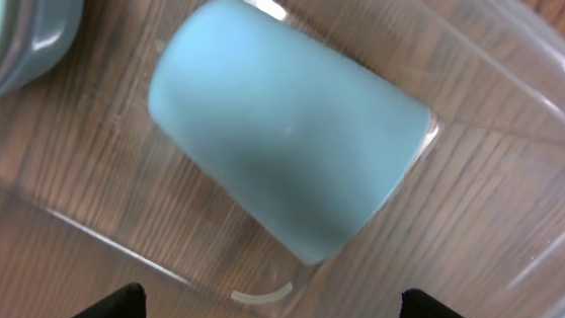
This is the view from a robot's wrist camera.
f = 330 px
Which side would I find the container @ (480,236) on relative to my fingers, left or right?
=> Right
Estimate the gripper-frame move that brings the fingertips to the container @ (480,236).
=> 4.7 inches to the right / 1.5 inches down / 3.3 inches forward
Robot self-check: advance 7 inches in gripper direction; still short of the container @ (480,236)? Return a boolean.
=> False
